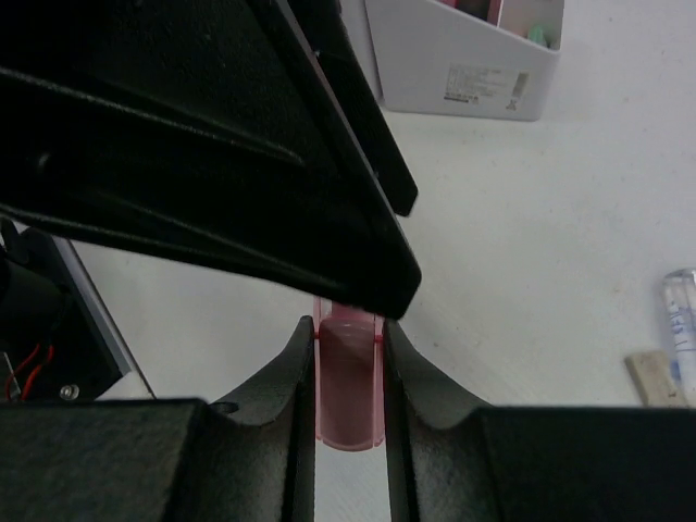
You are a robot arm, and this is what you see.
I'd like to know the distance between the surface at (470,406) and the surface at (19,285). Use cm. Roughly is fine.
36 centimeters

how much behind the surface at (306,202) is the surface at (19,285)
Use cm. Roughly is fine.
24 centimeters

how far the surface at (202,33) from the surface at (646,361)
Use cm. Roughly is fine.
31 centimeters

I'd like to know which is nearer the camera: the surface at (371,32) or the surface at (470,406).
The surface at (470,406)

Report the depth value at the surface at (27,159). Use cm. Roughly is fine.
7 centimeters

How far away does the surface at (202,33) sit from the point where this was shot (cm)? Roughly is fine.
7 centimeters

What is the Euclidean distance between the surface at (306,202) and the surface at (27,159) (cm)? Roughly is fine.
5 centimeters

